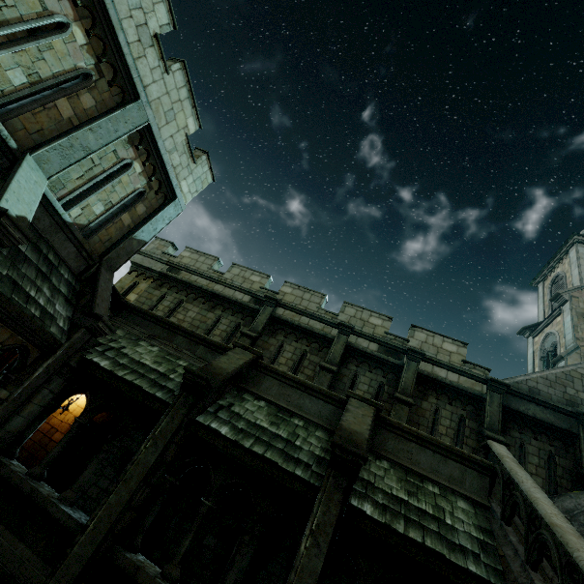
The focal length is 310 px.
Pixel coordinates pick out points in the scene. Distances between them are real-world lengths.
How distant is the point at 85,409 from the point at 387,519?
6.85 meters

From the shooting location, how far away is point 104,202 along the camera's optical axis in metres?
8.78

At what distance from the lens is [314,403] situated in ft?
27.2

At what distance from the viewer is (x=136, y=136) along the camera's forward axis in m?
9.00

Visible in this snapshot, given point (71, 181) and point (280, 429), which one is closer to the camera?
point (280, 429)

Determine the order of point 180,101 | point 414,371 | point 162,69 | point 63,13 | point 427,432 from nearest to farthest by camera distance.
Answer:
1. point 63,13
2. point 162,69
3. point 180,101
4. point 427,432
5. point 414,371

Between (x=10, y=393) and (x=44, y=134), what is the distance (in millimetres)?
5766

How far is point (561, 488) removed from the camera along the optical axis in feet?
31.5

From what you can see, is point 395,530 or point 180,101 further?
point 180,101

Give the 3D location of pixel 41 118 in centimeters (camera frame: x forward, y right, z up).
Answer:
(677, -557, 385)

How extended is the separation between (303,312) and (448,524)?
28.8ft

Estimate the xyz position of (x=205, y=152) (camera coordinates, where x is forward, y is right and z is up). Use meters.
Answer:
(11.61, -3.29, 5.30)

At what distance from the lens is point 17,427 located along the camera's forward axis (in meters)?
6.90

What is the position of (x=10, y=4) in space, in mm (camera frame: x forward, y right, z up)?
(5733, -5343, 5450)

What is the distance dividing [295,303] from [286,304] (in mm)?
433

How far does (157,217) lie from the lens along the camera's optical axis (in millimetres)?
10379

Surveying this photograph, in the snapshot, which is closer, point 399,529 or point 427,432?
point 399,529

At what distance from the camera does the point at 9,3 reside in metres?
5.72

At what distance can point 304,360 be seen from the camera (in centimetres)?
1256

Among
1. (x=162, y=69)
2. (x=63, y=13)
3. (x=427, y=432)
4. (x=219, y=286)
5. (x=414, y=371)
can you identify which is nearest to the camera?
(x=63, y=13)

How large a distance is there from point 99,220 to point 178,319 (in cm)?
623

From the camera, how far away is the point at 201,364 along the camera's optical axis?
29.3ft

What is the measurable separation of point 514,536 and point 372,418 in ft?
10.1
